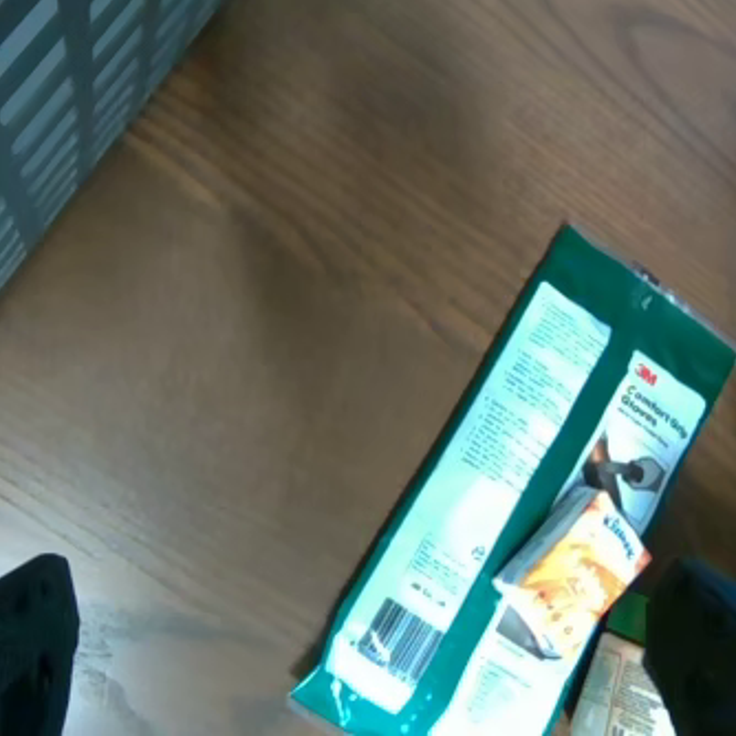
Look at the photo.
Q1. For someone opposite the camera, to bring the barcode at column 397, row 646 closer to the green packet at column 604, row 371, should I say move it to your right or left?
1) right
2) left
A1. 2) left

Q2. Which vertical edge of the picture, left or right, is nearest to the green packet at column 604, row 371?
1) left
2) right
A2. 2) right

